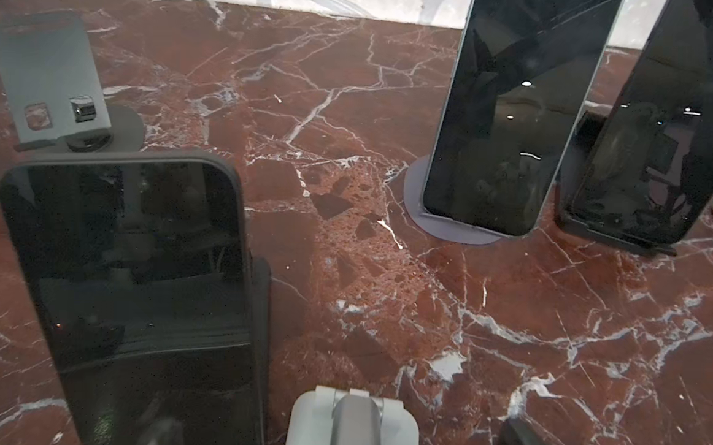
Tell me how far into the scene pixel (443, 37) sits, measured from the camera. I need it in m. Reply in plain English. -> Measured from the camera, pixel (443, 37) is 0.458 m away.
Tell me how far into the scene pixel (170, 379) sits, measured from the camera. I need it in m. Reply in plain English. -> Measured from the camera, pixel (170, 379) is 0.153 m away.
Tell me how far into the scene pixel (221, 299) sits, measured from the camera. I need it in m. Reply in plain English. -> Measured from the camera, pixel (221, 299) is 0.142 m away.
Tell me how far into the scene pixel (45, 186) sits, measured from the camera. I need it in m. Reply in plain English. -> Measured from the camera, pixel (45, 186) is 0.117 m away.
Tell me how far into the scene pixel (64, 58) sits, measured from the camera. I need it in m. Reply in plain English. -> Measured from the camera, pixel (64, 58) is 0.270 m away.
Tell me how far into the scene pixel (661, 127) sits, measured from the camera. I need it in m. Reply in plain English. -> Measured from the camera, pixel (661, 127) is 0.258 m away.
